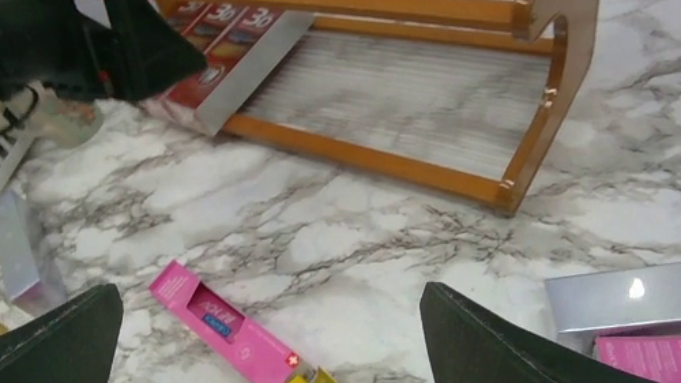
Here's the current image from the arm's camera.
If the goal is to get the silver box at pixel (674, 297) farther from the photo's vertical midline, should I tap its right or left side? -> left
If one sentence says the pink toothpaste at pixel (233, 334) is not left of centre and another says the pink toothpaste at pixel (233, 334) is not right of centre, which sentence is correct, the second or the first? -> the second
